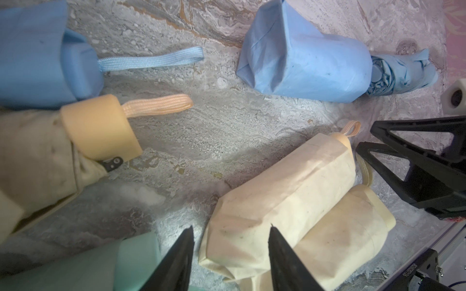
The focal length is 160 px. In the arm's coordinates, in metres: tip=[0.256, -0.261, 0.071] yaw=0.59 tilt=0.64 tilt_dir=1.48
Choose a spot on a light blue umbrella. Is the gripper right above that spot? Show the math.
Light blue umbrella: pixel (403, 73)
Spot straight below the gripper: (215, 216)
Offset right in the image ≈ 0.240 m
Offset up in the image ≈ 0.134 m
Image right, in the arm's axes = (cos(yaw), sin(yaw)) = (cos(0.59), sin(0.59)) = (0.831, 0.556)
Image up, in the arm's axes = (-sin(yaw), cos(yaw)) = (-0.556, 0.831)
Move = offset right × image right + offset up × image up = 0.240 × (0.831, 0.556) + 0.134 × (-0.556, 0.831) = (0.125, 0.245) m
New position = tip + move = (0.256, -0.261) + (0.125, 0.245) = (0.381, -0.016) m
Length of the move = √(0.125² + 0.245²) = 0.275 m
Lined up (within 0.02 m)? 0.275 ≥ 0.02, so no
